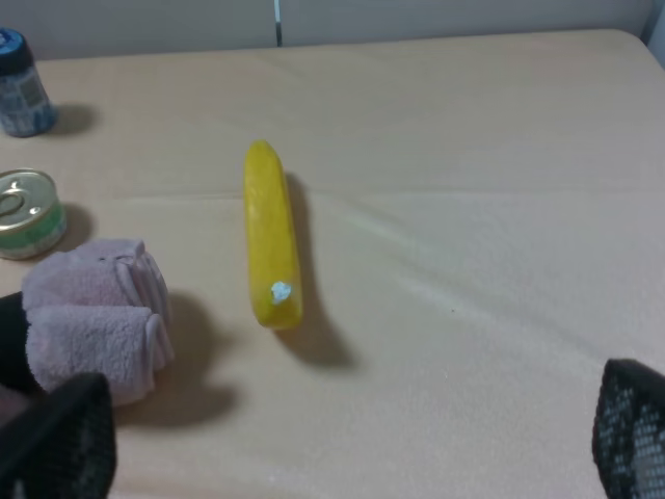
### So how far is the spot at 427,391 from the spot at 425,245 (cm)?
Somewhere around 13 cm.

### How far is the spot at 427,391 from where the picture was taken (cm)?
Looks like 42 cm.

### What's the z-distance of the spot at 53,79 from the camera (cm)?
64 cm, roughly.

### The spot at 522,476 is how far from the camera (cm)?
Roughly 38 cm from the viewpoint.

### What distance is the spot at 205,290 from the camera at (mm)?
Its depth is about 469 mm.

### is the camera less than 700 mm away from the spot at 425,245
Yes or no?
Yes

